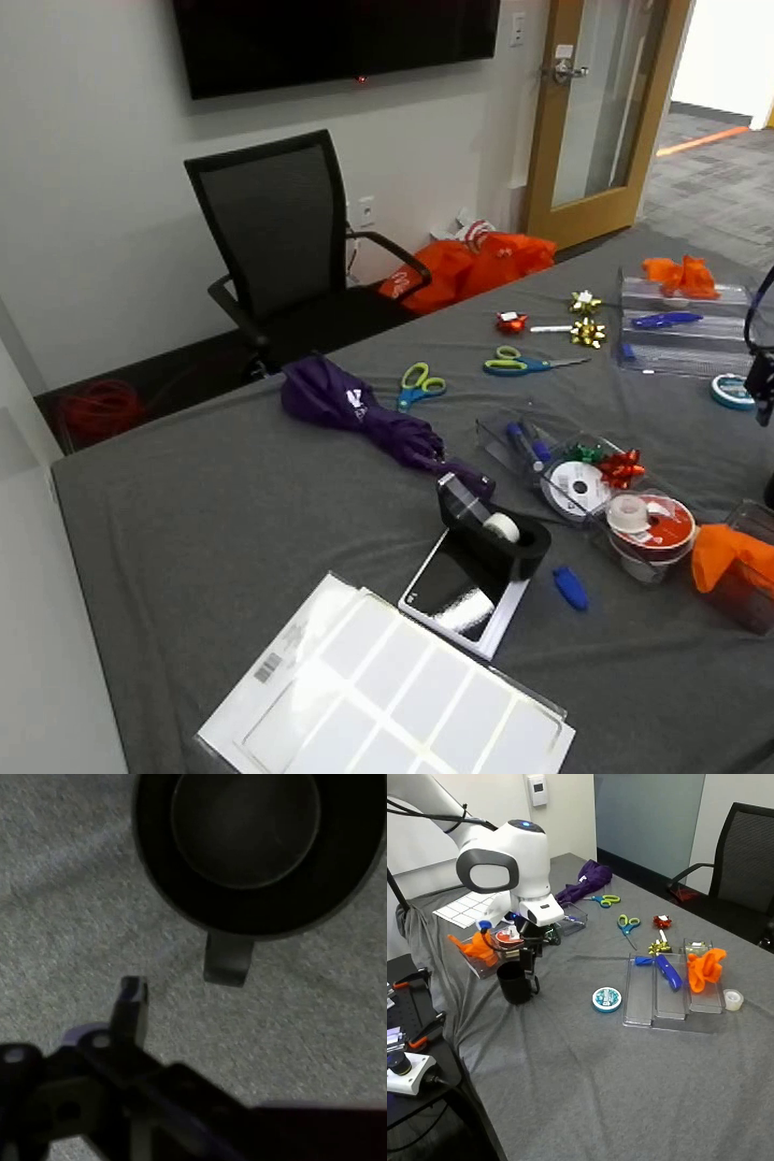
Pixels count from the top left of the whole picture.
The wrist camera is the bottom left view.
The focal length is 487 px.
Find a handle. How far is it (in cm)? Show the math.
Pixel: (228, 960)
Edges: (204, 955), (251, 963)
Size in pixels = sqrt((251 - 204)**2 + (963 - 955)**2) = 48 px
True size ~ 1.7 cm
Distance = focal length * true size / size in pixels = 487 * 1.7 / 48 = 17.2 cm
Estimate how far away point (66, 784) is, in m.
0.25
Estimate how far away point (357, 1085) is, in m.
0.28
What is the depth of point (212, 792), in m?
0.22
